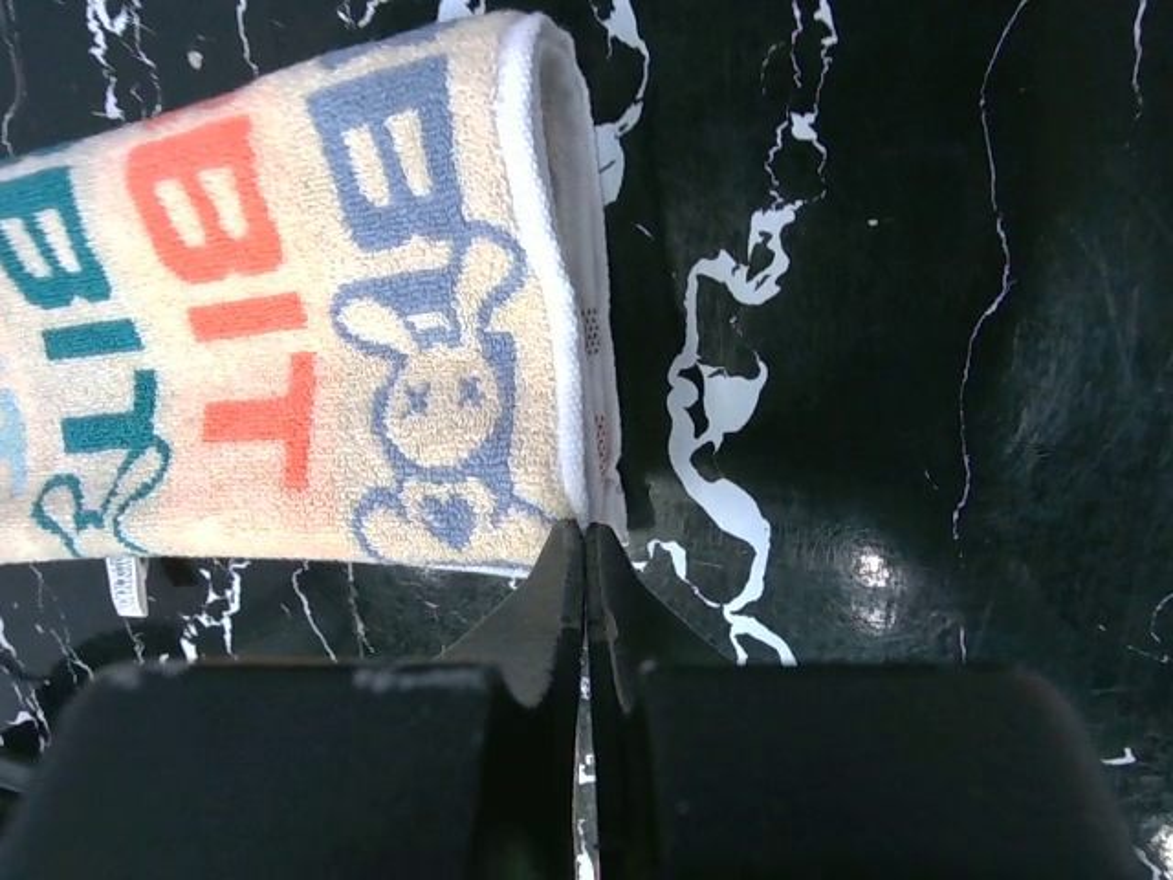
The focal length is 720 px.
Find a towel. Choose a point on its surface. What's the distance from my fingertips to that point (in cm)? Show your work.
Where the fingertips would meet: pixel (585, 541), depth ≈ 14.9 cm
Towel: pixel (306, 329), depth ≈ 17.5 cm
Forward = object depth - fingertip depth = 17.5 - 14.9 = 2.6 cm
Right of the fingertips ≈ -6.8 cm
Down from the fingertips ≈ -4.8 cm
Total distance = √(forward² + right² + down²) = √(2.6² + (-6.8)² + (-4.8)²) = 8.7 cm
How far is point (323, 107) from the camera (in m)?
0.152
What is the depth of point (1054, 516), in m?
0.150
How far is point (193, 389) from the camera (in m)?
0.194
